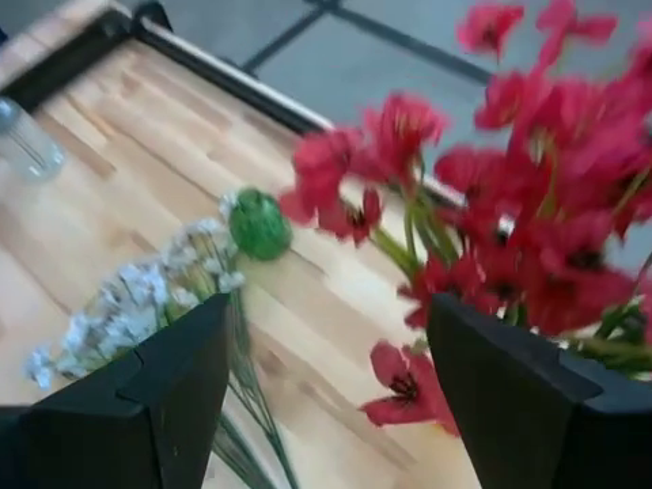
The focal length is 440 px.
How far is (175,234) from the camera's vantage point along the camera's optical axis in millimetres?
519

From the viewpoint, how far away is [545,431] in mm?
67

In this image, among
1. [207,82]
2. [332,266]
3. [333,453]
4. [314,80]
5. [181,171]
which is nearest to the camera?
[333,453]

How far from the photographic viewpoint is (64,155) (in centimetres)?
59.4

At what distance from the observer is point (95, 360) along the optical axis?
1.349 ft

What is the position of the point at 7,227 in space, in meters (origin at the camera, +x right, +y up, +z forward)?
(-0.415, 0.022, 0.544)

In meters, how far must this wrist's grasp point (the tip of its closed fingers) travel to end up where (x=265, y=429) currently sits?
0.340

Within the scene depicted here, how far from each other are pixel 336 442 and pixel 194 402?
363mm

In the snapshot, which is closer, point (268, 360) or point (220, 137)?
point (268, 360)

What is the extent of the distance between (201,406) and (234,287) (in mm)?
406

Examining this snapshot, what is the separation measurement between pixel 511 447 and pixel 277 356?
0.384 meters

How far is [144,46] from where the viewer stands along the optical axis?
0.687 meters

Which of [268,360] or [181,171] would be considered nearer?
[268,360]

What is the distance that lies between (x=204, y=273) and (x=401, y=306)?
21.8 centimetres

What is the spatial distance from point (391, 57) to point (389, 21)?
0.782 ft

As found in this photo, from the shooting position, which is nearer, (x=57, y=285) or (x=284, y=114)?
(x=57, y=285)

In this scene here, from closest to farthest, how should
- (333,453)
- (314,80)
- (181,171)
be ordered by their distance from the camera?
(333,453), (181,171), (314,80)

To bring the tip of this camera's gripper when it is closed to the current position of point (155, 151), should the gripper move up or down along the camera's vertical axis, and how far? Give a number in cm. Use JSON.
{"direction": "up", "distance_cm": 14.4}

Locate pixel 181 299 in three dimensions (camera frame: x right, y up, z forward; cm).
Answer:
(-15.2, -5.7, 45.2)

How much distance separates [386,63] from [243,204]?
1.561 m

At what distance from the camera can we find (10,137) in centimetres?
51.4

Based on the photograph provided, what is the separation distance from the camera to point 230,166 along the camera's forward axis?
0.560 metres

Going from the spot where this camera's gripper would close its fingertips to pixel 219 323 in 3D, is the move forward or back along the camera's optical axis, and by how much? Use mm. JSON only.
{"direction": "back", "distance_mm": 23}

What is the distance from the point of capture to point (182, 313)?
44.1 cm

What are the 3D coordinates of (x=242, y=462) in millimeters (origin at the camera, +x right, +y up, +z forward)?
(-76, -197, 394)

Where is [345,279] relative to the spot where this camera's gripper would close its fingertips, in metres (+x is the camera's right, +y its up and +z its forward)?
(0.016, -0.020, 0.367)

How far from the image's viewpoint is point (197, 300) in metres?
0.469
